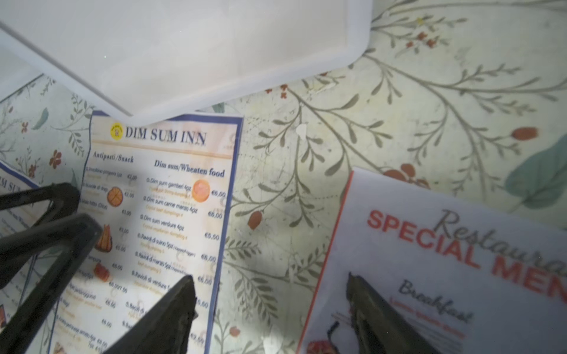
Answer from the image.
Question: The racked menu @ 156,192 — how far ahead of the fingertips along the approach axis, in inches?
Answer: approx. 2.3 in

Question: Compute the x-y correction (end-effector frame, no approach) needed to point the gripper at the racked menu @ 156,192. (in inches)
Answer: 3.4 in to the left, 0.5 in up

